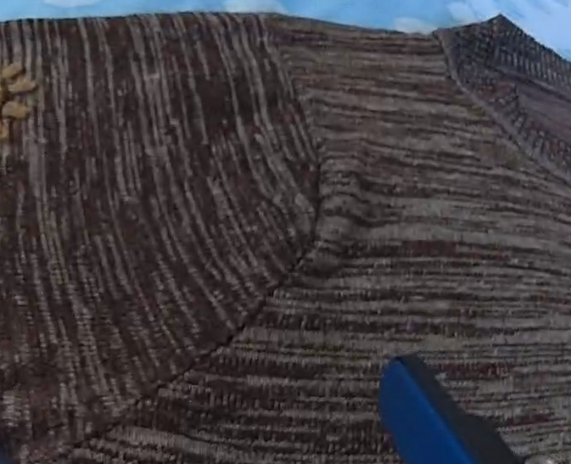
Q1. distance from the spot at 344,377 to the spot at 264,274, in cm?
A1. Around 3.5 centimetres.

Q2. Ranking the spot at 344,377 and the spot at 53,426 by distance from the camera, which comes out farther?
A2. The spot at 344,377, it's more distant.

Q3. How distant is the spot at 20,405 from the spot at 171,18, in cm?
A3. Straight line: 16.5 centimetres.

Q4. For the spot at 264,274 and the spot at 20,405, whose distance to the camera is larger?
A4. The spot at 264,274 is more distant.

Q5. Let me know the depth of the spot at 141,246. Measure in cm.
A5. I'd say 13.6 centimetres.

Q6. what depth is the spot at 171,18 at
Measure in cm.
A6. Looks like 20.1 centimetres.

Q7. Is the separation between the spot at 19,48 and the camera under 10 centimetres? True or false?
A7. false

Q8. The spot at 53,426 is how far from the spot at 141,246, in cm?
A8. The distance is about 5.4 centimetres.

